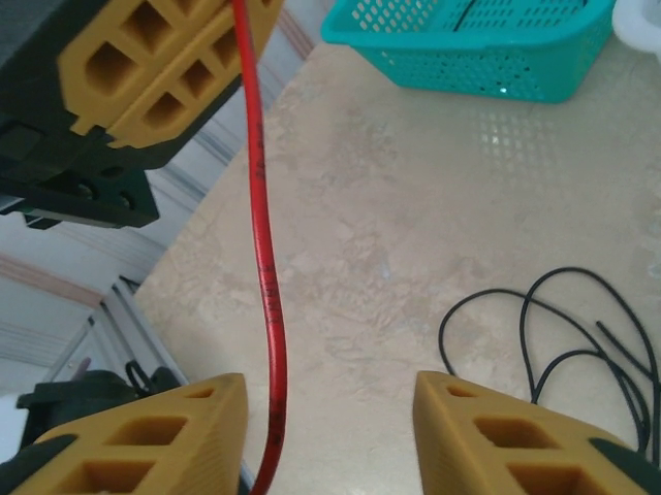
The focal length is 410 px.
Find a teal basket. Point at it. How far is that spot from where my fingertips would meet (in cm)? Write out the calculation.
Where the fingertips would meet: pixel (331, 391), depth ≈ 9.4 cm
Teal basket: pixel (531, 51), depth ≈ 28.2 cm
Ahead = object depth − fingertip depth = 28.2 − 9.4 = 18.8 cm
Right of the fingertips ≈ 14.2 cm
Down from the fingertips ≈ -17.0 cm
Total distance = √(ahead² + right² + down²) = √(18.8² + 14.2² + (-17.0)²) = 29.1 cm
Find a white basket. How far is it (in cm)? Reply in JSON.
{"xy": [636, 18], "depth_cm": 23.1}
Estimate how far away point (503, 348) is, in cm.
29.0
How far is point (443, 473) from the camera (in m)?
0.072
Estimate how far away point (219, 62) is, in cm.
9.5
